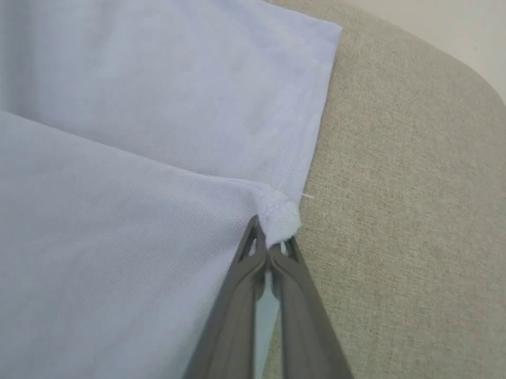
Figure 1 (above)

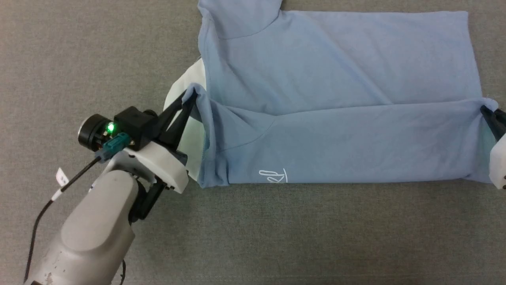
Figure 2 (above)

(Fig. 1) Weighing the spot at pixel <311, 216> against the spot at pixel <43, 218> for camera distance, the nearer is the spot at pixel <43, 218>.
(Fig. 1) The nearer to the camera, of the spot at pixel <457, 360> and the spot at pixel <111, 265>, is the spot at pixel <111, 265>.
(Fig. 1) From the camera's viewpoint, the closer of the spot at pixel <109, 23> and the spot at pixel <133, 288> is the spot at pixel <133, 288>.
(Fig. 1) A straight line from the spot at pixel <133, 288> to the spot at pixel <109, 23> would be 6.1 in long.
